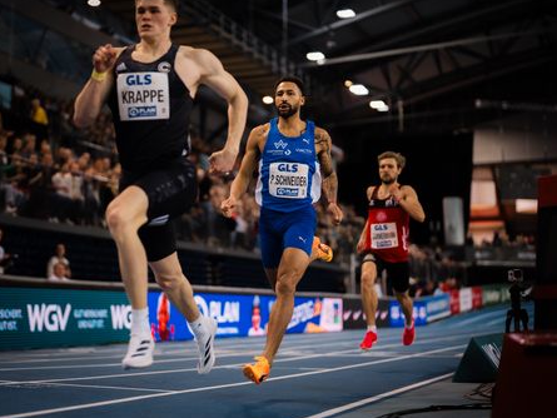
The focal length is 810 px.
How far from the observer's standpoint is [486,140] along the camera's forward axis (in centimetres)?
5111

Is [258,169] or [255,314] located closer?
[258,169]

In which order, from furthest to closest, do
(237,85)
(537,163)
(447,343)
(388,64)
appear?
(537,163)
(388,64)
(447,343)
(237,85)

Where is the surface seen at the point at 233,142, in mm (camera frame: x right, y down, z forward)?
(-301, -447, 5430)

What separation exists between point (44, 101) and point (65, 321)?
8385mm

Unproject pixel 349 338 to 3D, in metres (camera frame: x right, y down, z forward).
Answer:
(1.69, 3.07, 19.39)

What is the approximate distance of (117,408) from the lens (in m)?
5.82

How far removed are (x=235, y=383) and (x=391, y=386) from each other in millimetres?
1488

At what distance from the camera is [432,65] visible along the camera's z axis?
42257 millimetres

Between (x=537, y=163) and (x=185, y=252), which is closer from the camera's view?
(x=185, y=252)

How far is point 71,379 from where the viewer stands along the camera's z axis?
26.0 feet

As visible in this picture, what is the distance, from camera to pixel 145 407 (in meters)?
5.94

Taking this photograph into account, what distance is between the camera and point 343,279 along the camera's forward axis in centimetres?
3051

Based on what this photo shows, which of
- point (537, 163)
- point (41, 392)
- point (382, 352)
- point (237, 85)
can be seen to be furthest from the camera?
point (537, 163)

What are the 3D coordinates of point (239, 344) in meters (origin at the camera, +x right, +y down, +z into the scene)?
(-0.75, 2.62, 15.74)

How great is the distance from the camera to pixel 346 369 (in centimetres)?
964

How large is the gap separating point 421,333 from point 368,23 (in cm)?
1689

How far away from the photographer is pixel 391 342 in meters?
17.2

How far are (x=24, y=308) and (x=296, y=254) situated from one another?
8099mm

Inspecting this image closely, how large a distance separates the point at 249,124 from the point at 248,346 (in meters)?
21.9

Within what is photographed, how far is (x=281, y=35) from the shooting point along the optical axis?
34.6 metres

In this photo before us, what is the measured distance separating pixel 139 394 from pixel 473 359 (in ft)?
10.6

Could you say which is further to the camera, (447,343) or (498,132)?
(498,132)
